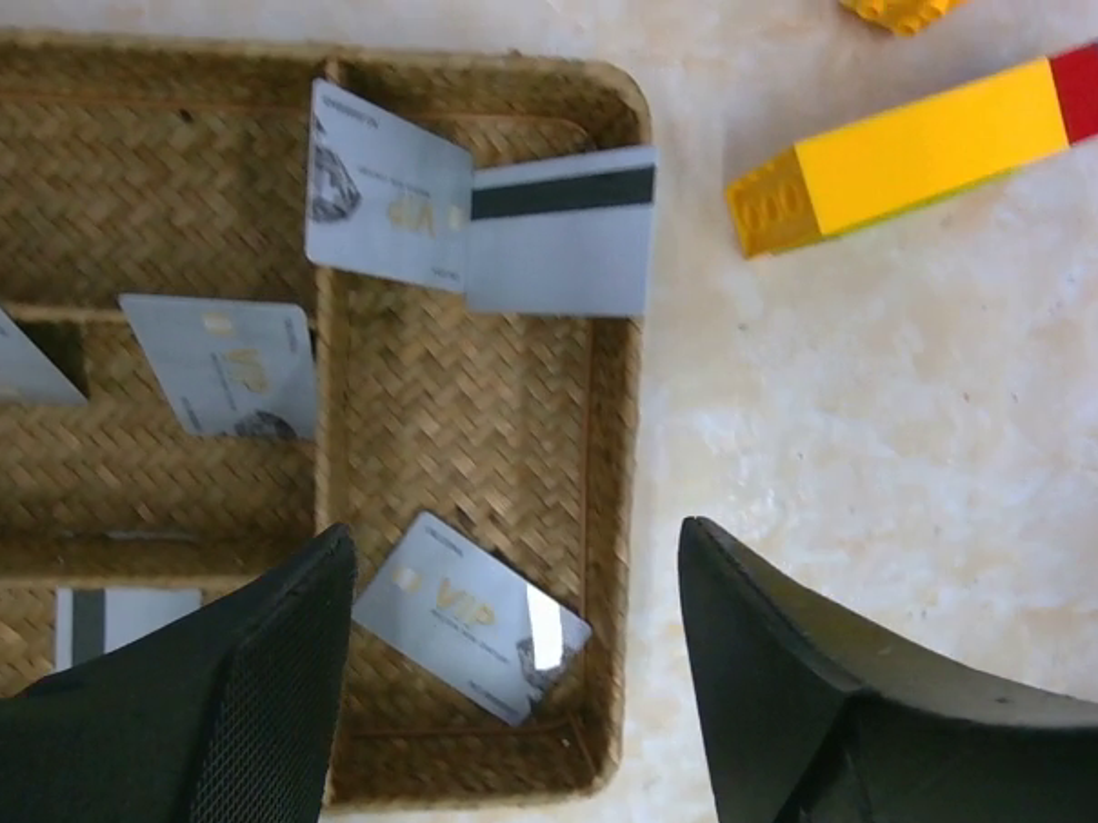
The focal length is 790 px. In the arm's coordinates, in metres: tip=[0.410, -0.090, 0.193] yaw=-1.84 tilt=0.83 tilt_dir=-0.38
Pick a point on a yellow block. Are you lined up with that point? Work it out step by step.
Yellow block: at (982, 128)
Going straight down, the gripper lands at: (471, 465)
Offset right in the image: about 0.169 m
Offset up in the image: about 0.119 m
Image right, in the arm's axes = (cos(yaw), sin(yaw)) = (cos(-1.84), sin(-1.84)) = (-0.266, -0.964)
Image up, in the arm's axes = (-sin(yaw), cos(yaw)) = (0.964, -0.266)
Move = offset right * image right + offset up * image up = 0.169 * (-0.266, -0.964) + 0.119 * (0.964, -0.266) = (0.070, -0.195) m
Goal = tip + move = (0.410, -0.090) + (0.070, -0.195) = (0.480, -0.285) m
Distance to move = sqrt(0.070^2 + (-0.195)^2) = 0.207 m
Lined up (within 0.02 m)? 0.207 >= 0.02, so no
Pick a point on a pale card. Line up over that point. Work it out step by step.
Pale card: at (388, 173)
Going straight down, the gripper lands at: (471, 465)
Offset right in the image: about -0.030 m
Offset up in the image: about 0.103 m
Image right, in the arm's axes = (cos(yaw), sin(yaw)) = (cos(-1.84), sin(-1.84)) = (-0.266, -0.964)
Image up, in the arm's axes = (-sin(yaw), cos(yaw)) = (0.964, -0.266)
Move = offset right * image right + offset up * image up = -0.030 * (-0.266, -0.964) + 0.103 * (0.964, -0.266) = (0.107, 0.002) m
Goal = tip + move = (0.410, -0.090) + (0.107, 0.002) = (0.517, -0.088) m
Distance to move = sqrt(0.107^2 + 0.002^2) = 0.107 m
Lined up before the move (within 0.02 m)? 0.107 >= 0.02, so no
